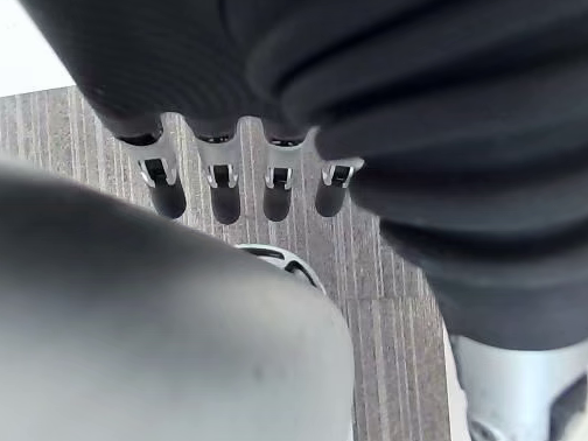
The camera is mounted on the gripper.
How far from the camera would you say point (23, 5) is?
Options: 10.3 centimeters | 4.2 centimeters | 16.1 centimeters | 6.6 centimeters
6.6 centimeters
What's the depth of point (347, 268) in this frame?
Options: 58.7 centimeters | 123.6 centimeters | 27.9 centimeters | 13.2 centimeters
58.7 centimeters
If you stretched a string from point (504, 387) straight to point (569, 371), how long would it be?
1.4 centimeters
Point (145, 342) and point (303, 369): which one is nearer to the camera?
Options: point (145, 342) | point (303, 369)
point (145, 342)
Depth to point (569, 371), please.
Options: 5.0 centimeters | 10.1 centimeters | 14.4 centimeters | 7.2 centimeters
7.2 centimeters
Work out how far point (113, 284) is from the camera's viewpoint.
Options: 12.4 centimeters | 7.0 centimeters
7.0 centimeters
For this image, determine the depth of point (504, 387).
Options: 3.9 centimeters | 7.4 centimeters | 2.1 centimeters
7.4 centimeters
